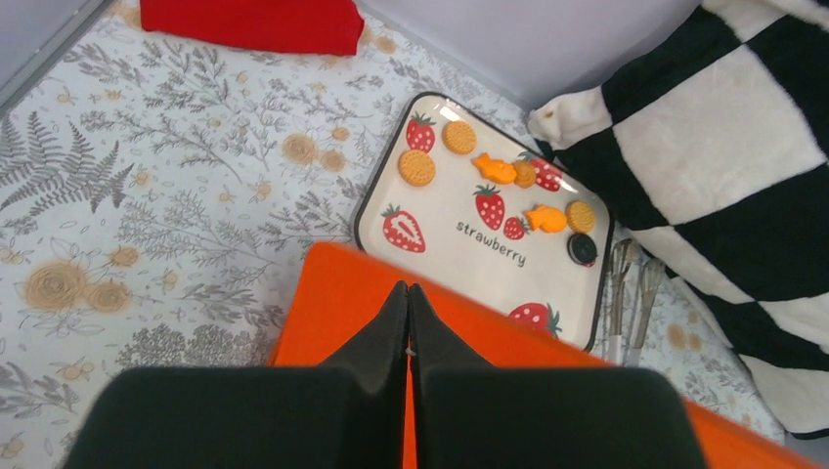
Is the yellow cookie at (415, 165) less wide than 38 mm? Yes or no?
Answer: No.
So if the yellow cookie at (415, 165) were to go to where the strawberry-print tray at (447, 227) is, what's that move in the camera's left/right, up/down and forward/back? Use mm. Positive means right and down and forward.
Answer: (40, 78, 0)
